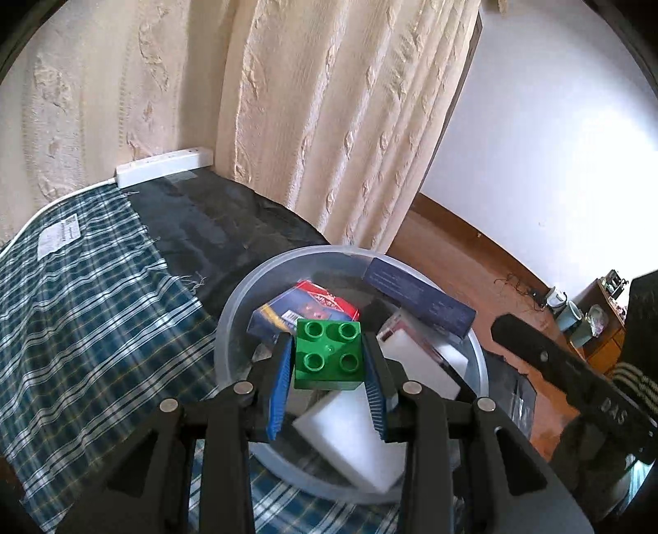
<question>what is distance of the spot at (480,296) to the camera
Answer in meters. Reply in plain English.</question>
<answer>It's roughly 1.641 m from the lens.</answer>
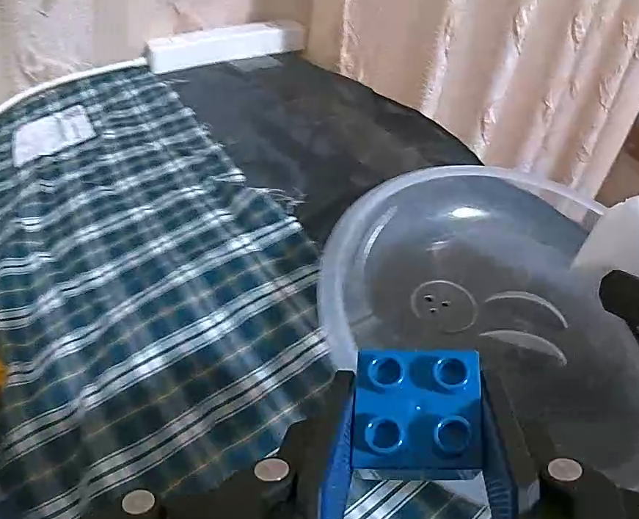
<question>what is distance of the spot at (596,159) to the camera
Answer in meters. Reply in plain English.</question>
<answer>It's roughly 1.159 m from the lens.</answer>
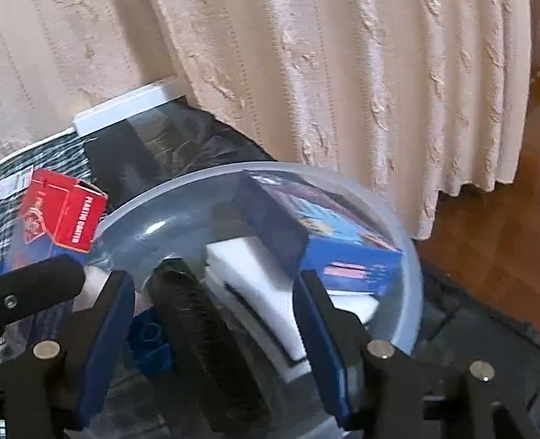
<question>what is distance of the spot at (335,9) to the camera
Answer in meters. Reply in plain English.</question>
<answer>It's roughly 0.585 m from the lens.</answer>
